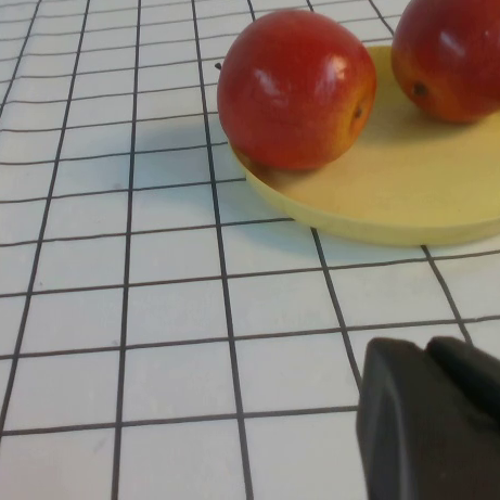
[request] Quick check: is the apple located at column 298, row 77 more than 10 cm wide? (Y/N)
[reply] N
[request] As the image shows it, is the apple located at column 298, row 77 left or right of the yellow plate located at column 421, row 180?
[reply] left
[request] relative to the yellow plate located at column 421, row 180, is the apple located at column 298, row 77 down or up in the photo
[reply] up
